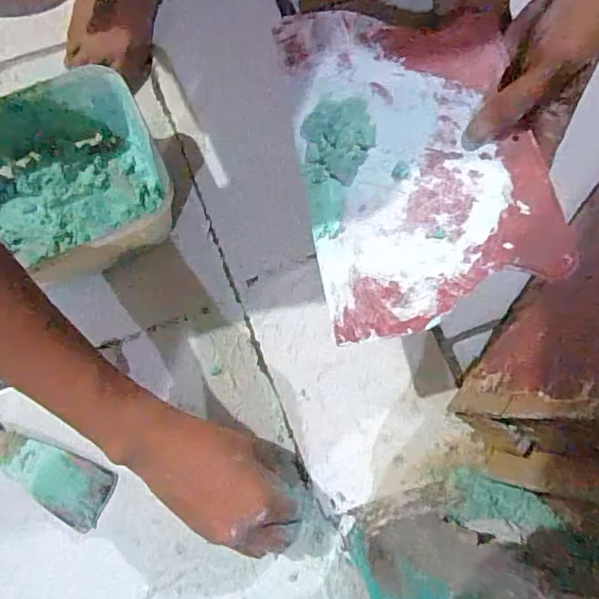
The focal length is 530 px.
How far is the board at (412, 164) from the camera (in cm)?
31.6
